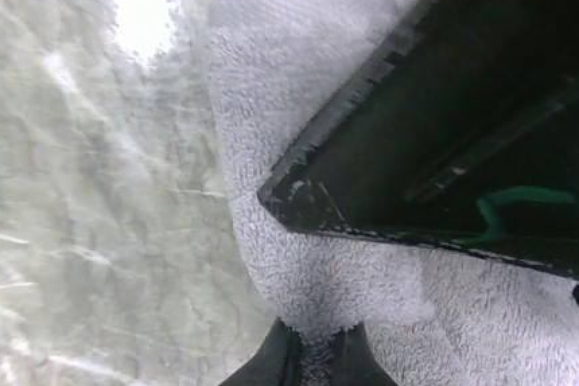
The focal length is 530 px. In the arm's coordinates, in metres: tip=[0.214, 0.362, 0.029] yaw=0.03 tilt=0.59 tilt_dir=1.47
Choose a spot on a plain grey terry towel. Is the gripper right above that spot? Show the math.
Plain grey terry towel: pixel (486, 340)
Where the gripper would land: (319, 299)
Error right in the image ≈ 0.055 m
Error up in the image ≈ -0.015 m
Image right, in the arm's axes = (cos(yaw), sin(yaw)) = (cos(0.03), sin(0.03)) = (1.000, 0.030)
Image up, in the arm's axes = (-sin(yaw), cos(yaw)) = (-0.030, 1.000)
Move = error right × image right + error up × image up = 0.055 × (1.000, 0.030) + (-0.015) × (-0.030, 1.000) = (0.055, -0.013) m
Target = tip + move = (0.214, 0.362) + (0.055, -0.013) = (0.269, 0.349) m
Length of the move = √(0.055² + (-0.013)²) = 0.057 m
Lined up (within 0.02 m)? 0.057 ≥ 0.02, so no
